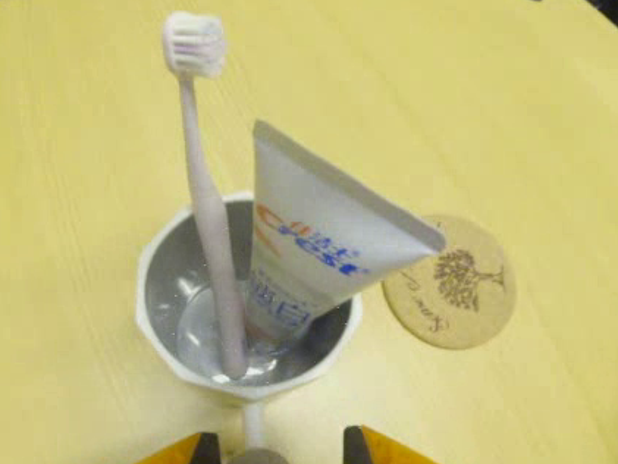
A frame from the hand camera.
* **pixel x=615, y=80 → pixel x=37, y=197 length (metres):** 0.645
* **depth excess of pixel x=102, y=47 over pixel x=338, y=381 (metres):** 0.116
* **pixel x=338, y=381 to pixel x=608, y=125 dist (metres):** 0.420
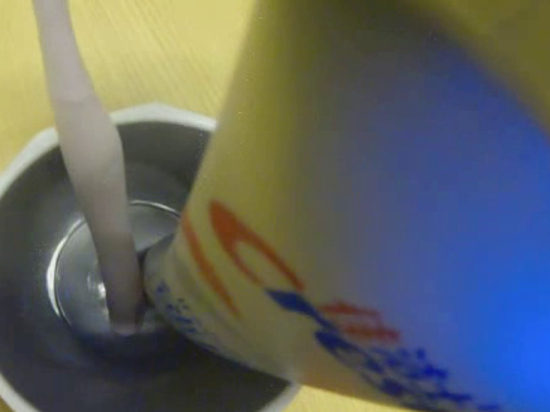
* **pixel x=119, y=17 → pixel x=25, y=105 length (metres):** 0.089
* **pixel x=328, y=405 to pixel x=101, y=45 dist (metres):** 0.265
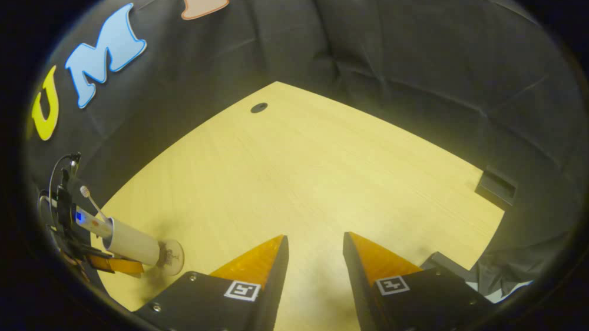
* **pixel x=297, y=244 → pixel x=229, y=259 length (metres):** 0.115
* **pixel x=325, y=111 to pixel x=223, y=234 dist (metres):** 0.367
